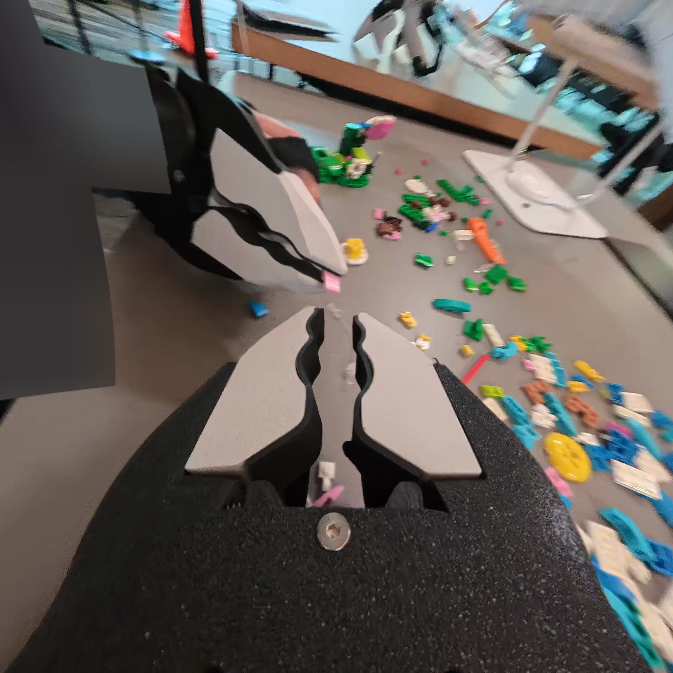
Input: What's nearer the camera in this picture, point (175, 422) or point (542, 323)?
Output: point (175, 422)
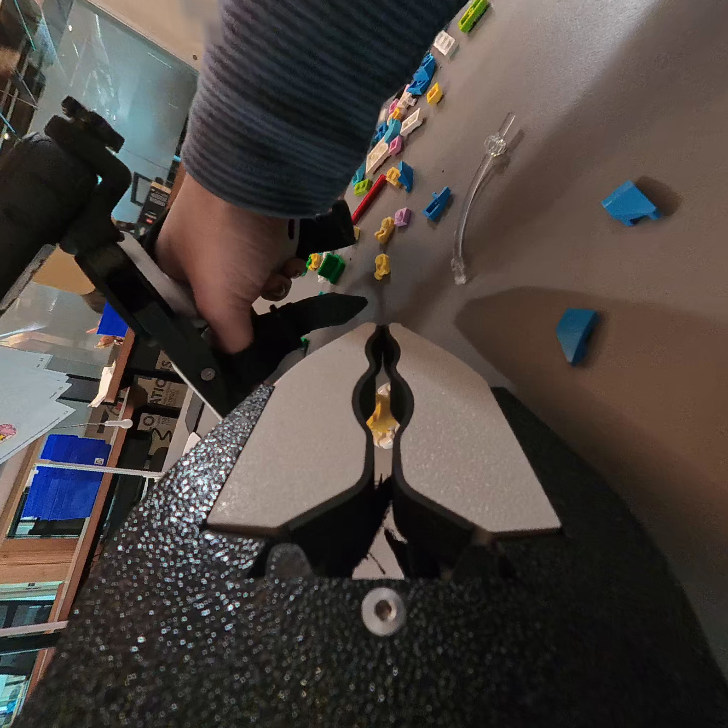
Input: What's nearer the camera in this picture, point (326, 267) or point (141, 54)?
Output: point (326, 267)
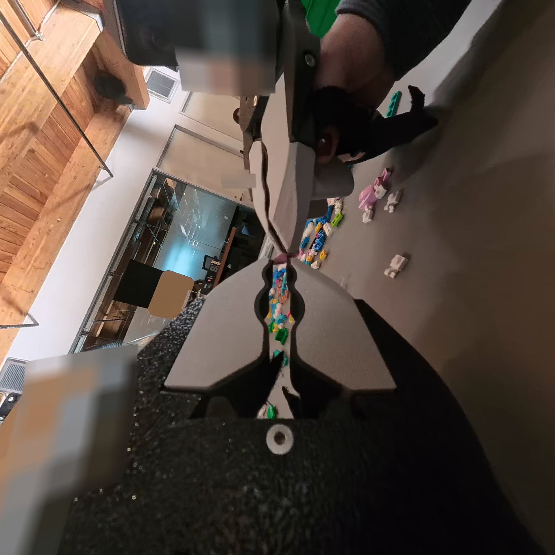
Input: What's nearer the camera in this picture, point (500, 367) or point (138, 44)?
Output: point (500, 367)
